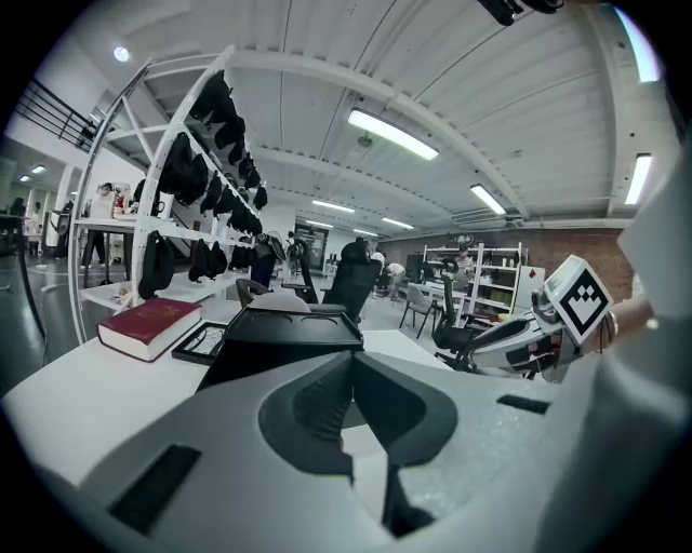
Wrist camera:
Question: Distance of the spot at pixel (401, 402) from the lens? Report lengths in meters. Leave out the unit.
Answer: 0.06

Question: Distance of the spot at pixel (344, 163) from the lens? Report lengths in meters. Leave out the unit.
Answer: 2.81

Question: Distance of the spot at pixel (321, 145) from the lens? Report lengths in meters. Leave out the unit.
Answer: 2.31

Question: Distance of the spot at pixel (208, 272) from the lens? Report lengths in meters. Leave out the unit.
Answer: 0.80

